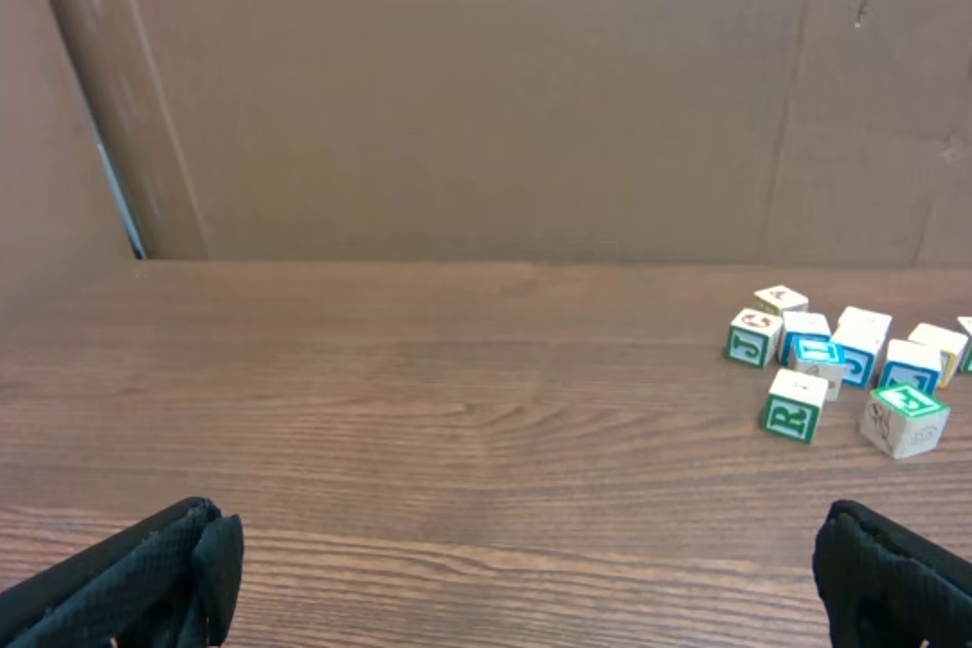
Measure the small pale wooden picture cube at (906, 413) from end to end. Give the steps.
True size ≈ 4.0 cm
Opposite edges: (887, 453), (918, 391)
Size in pixels = √((918 - 887)² + (453 - 391)²) = 69 px
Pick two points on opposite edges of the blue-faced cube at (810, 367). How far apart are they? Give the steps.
True size ≈ 3.1 cm
Opposite edges: (793, 365), (842, 373)
Size in pixels = √((842 - 793)² + (373 - 365)²) = 50 px
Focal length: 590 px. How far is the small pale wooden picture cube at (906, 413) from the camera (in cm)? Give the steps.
Depth = focal length × true size / size in pixels = 590 × 4.0 / 69 = 34.2 cm
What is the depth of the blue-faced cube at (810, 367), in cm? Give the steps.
Depth = focal length × true size / size in pixels = 590 × 3.1 / 50 = 36.6 cm
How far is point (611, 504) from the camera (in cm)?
32.3
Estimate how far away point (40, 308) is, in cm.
61.4
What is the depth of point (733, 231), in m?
0.58
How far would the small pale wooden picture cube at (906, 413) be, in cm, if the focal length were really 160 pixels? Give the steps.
Depth = focal length × true size / size in pixels = 160 × 4.0 / 69 = 9.3 cm
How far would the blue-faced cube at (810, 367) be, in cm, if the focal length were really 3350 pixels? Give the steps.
Depth = focal length × true size / size in pixels = 3350 × 3.1 / 50 = 207.7 cm
